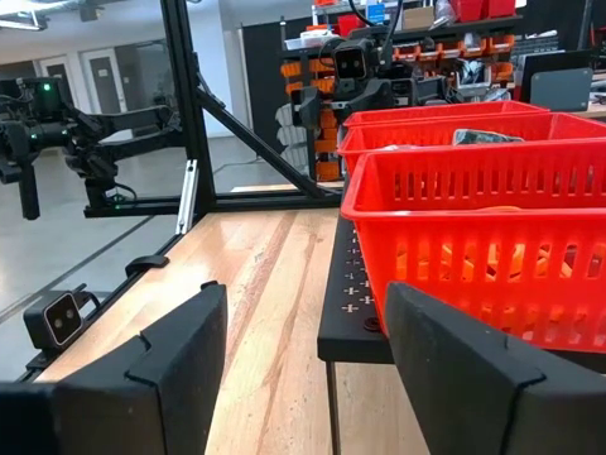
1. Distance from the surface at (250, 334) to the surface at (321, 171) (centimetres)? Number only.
292.0
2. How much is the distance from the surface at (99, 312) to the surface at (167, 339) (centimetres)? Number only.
48.5
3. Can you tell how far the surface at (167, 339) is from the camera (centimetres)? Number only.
7.1
